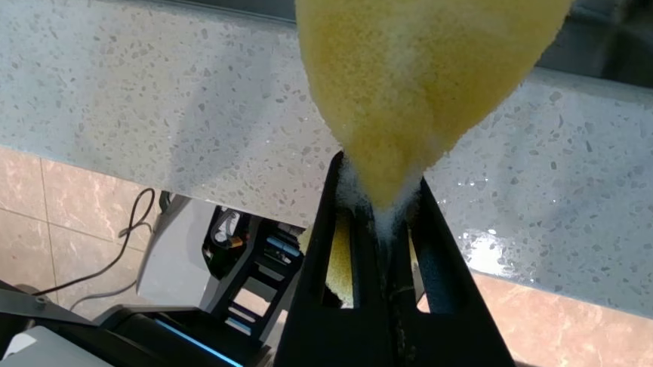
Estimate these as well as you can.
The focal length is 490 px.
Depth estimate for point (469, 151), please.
~9.0 inches
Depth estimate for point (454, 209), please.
~9.5 inches
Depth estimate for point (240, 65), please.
~9.4 inches
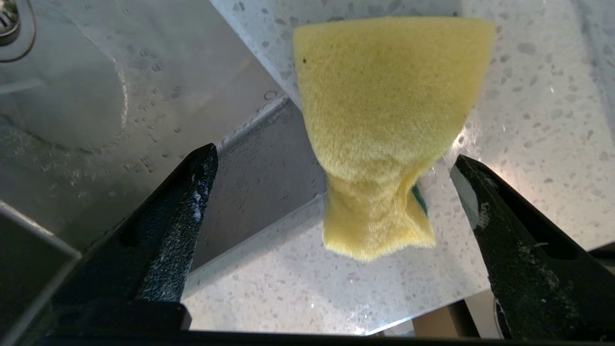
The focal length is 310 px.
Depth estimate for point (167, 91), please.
~12.8 inches
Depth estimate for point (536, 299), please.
~2.9 inches
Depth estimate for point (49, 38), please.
~12.1 inches
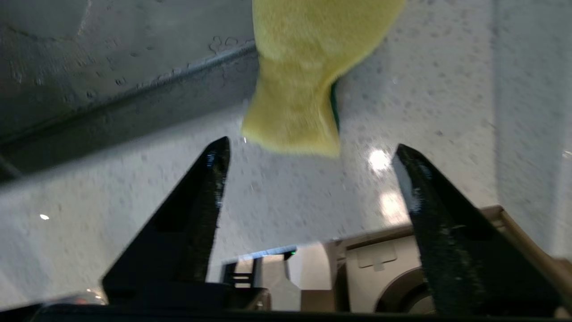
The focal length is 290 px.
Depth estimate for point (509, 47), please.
~5.0 inches
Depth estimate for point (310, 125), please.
~5.5 inches
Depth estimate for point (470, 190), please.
~6.7 inches
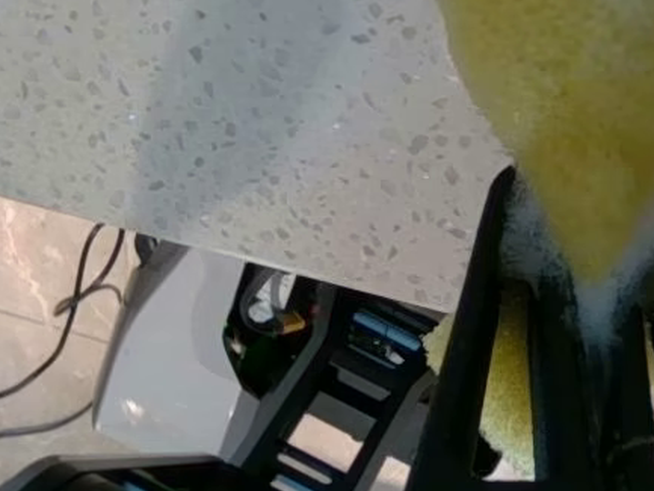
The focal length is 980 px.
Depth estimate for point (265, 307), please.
~42.5 inches
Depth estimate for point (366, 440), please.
~37.2 inches
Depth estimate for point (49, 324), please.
~60.6 inches
